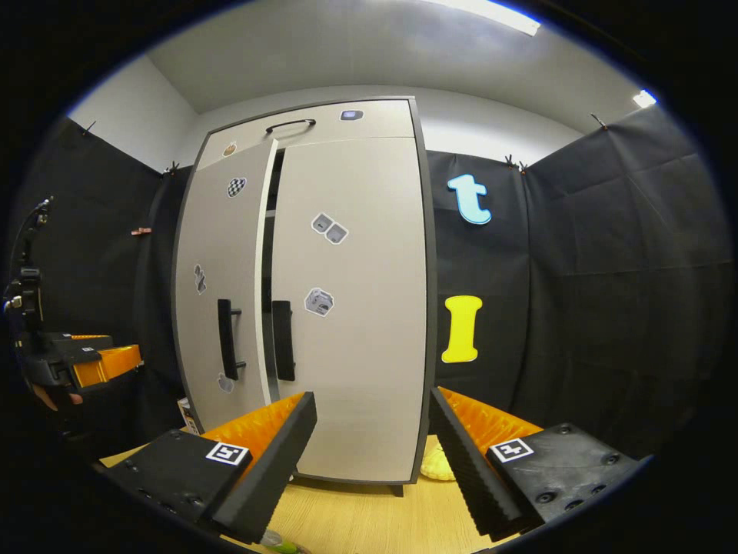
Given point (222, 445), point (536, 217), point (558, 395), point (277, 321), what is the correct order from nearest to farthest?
1. point (222, 445)
2. point (277, 321)
3. point (558, 395)
4. point (536, 217)

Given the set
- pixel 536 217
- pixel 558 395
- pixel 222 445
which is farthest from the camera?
pixel 536 217

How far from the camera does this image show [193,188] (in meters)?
0.399

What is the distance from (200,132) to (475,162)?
1.639 meters

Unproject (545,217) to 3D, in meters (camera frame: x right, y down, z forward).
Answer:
(0.803, -0.314, 0.884)

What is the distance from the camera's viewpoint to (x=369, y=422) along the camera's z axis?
352 millimetres

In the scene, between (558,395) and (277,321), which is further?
(558,395)

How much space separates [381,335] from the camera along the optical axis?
0.361 m

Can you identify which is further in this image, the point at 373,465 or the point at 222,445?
the point at 373,465

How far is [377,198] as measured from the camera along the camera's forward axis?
376 millimetres

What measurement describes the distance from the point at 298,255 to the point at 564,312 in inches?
39.48

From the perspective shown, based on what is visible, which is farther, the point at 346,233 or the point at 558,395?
the point at 558,395

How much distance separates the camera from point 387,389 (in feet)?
1.168

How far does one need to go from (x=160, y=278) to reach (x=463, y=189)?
153.6cm

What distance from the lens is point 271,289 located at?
362 millimetres

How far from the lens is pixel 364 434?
0.351m

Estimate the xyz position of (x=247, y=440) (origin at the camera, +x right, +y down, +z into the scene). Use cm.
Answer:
(-5.4, 8.2, 7.7)

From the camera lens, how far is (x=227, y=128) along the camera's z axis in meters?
0.451

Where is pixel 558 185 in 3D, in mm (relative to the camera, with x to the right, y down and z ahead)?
(841, -466, 783)

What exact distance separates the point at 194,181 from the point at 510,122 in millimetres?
1771

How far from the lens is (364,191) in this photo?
37.7 centimetres

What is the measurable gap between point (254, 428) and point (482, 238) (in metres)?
1.108

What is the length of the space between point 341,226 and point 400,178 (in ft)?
0.450
